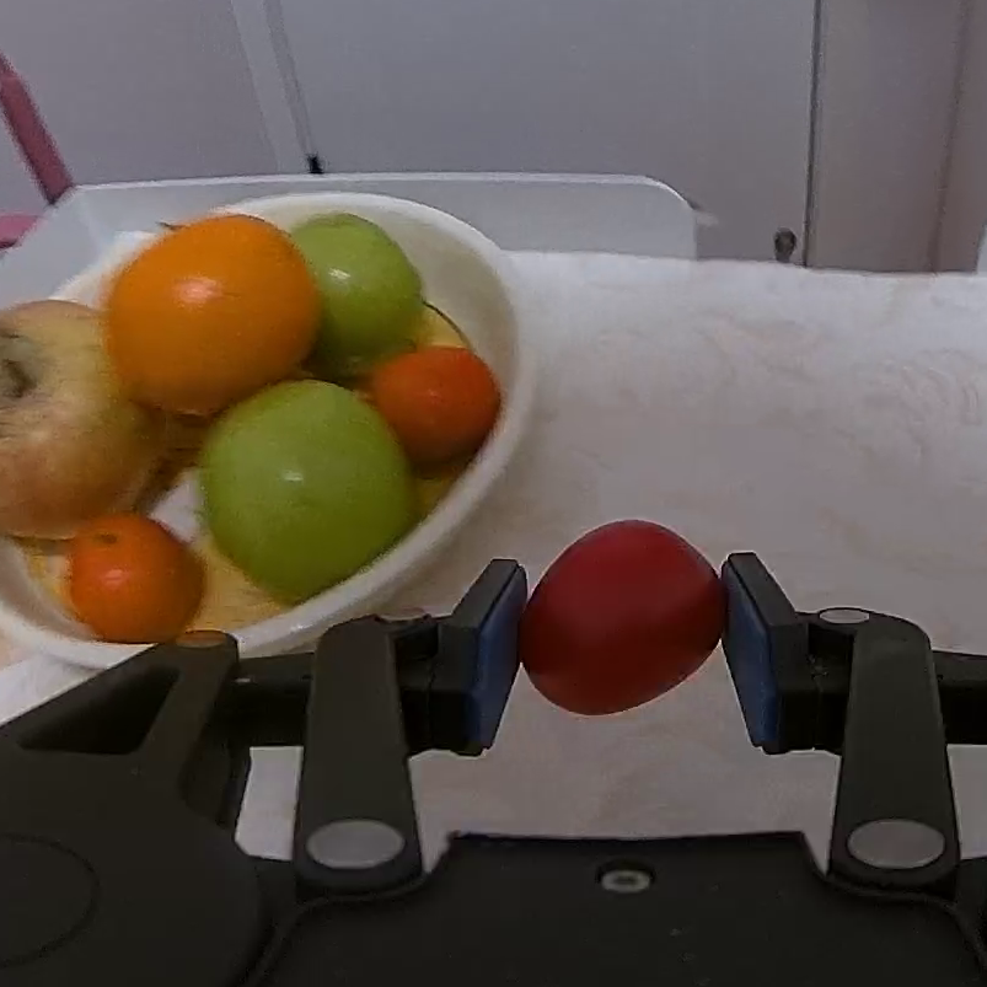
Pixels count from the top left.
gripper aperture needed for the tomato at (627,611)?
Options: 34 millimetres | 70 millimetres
34 millimetres
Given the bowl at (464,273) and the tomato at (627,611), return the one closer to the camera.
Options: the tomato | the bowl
the tomato
